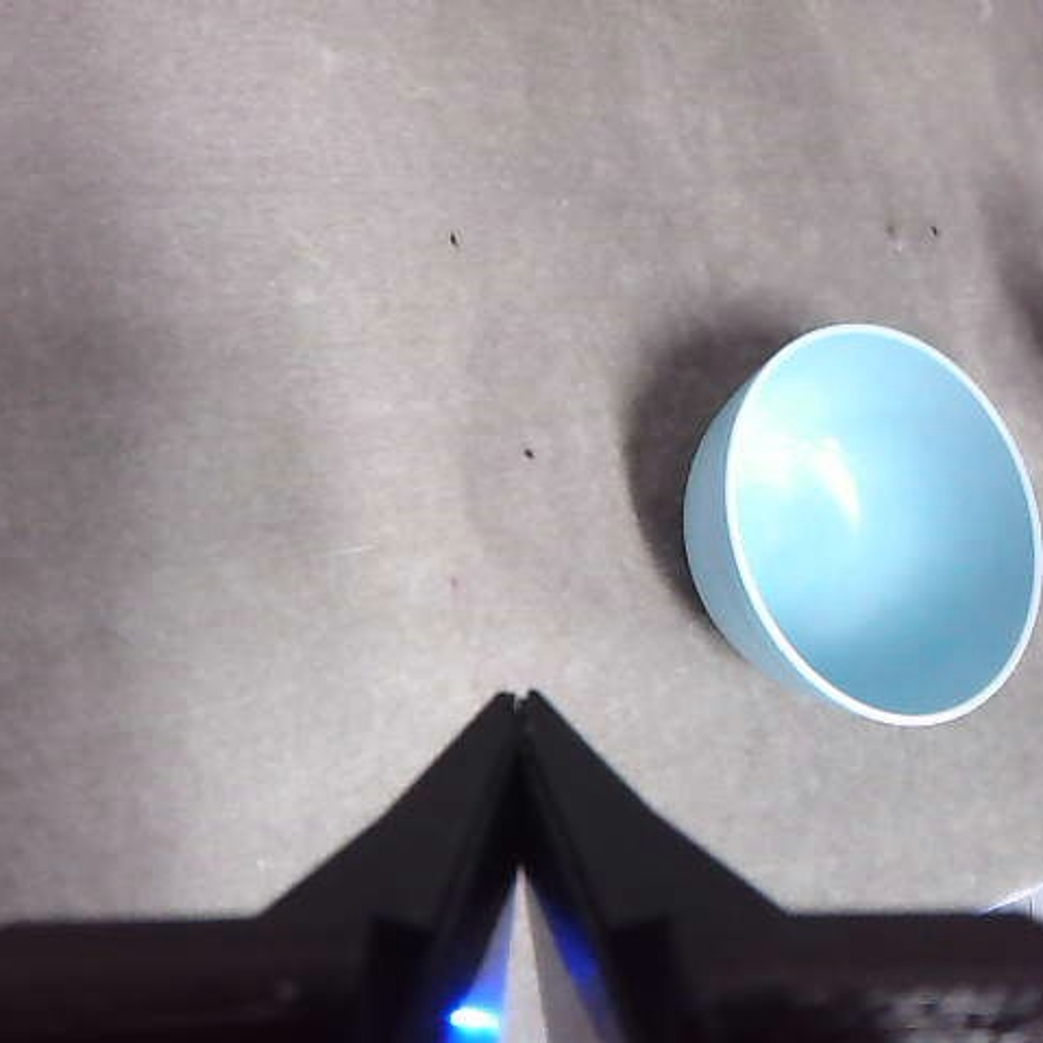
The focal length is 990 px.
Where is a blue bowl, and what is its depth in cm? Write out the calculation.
Position in the image: (865, 538)
Edges: (700, 449), (1039, 588)
Size in the image = sqrt((1039 - 700)^2 + (588 - 449)^2) = 366 px
Real size ≈ 11.7 cm
Depth = focal length * real size / size in the image = 990 * 11.7 / 366 = 31.6 cm
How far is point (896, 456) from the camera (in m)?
0.340
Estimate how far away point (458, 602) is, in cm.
29.4
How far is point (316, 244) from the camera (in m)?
0.299
